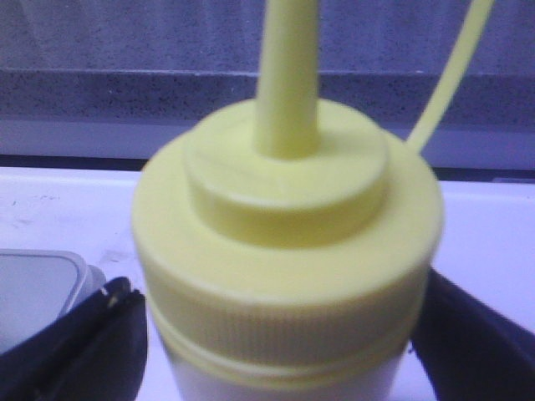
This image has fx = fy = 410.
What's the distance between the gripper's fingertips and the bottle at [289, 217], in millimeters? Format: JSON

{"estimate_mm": 63}

